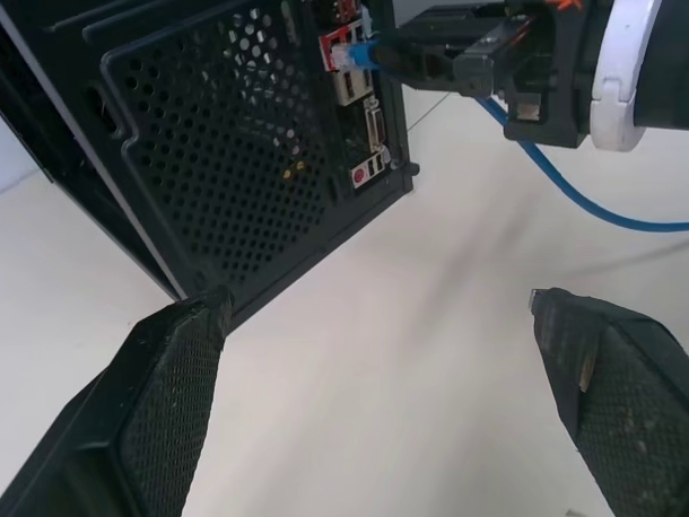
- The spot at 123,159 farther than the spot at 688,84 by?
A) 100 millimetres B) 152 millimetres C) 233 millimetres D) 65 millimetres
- D)
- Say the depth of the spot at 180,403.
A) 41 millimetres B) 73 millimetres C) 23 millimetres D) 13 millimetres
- B)
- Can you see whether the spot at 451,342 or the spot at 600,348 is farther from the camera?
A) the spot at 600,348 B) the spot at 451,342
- B)
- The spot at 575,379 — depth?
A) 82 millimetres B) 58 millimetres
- A)
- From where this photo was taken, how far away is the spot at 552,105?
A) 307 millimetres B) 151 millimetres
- B)
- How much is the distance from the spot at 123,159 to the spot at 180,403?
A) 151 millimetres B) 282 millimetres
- A)
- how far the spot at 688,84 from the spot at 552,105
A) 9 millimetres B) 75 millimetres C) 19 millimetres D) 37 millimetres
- D)
